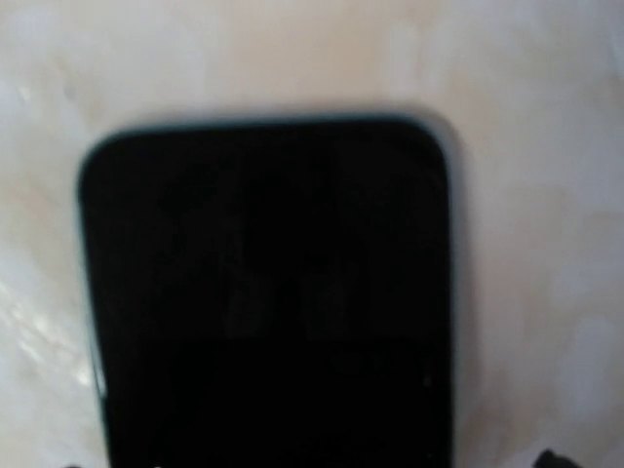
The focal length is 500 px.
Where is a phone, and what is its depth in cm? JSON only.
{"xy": [267, 255], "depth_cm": 9.4}
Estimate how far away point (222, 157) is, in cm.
9.0
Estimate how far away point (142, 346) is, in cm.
9.5
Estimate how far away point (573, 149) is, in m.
0.096
